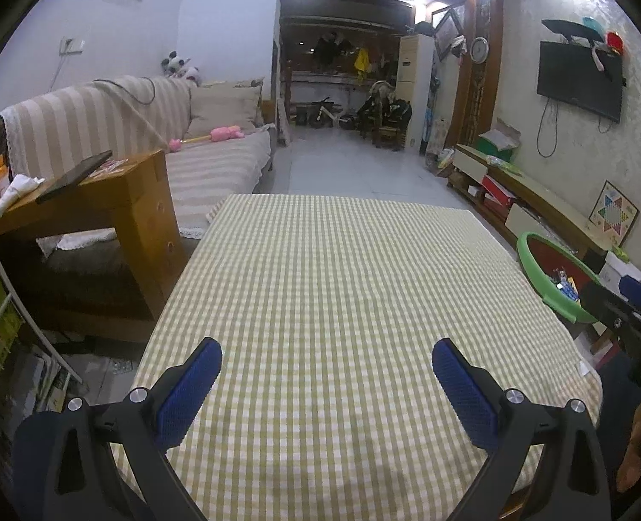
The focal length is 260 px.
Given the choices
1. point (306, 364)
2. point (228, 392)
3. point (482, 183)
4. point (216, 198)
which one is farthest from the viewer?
point (482, 183)

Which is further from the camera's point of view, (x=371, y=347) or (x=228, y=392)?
(x=371, y=347)

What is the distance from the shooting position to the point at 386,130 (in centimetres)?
290.0

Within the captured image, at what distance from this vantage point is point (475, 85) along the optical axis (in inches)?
70.26

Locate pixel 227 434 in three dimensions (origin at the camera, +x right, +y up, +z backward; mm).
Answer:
(-75, -135, -163)

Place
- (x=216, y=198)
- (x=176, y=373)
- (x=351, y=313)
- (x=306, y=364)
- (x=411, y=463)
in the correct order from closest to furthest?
(x=176, y=373), (x=411, y=463), (x=306, y=364), (x=351, y=313), (x=216, y=198)

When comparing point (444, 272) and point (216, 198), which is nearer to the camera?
point (444, 272)

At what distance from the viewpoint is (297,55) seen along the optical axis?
3.422m

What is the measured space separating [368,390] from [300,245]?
9.02 inches

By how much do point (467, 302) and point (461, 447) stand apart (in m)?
0.194

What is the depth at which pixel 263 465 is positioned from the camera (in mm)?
146

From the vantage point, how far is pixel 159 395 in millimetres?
64

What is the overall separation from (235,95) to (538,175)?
220.2 centimetres

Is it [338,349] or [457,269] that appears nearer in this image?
[338,349]

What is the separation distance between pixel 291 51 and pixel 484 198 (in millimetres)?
3918

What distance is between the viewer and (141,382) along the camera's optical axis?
183mm

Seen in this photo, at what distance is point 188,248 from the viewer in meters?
0.471

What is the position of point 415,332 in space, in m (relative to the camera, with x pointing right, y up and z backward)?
(0.102, -0.076, -0.260)

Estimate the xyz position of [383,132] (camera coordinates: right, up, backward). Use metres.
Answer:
(0.770, 1.597, -2.914)

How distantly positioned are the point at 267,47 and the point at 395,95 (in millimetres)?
2118

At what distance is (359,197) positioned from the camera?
5.516 ft

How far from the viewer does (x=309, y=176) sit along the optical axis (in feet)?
6.401

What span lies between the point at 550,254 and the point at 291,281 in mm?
571
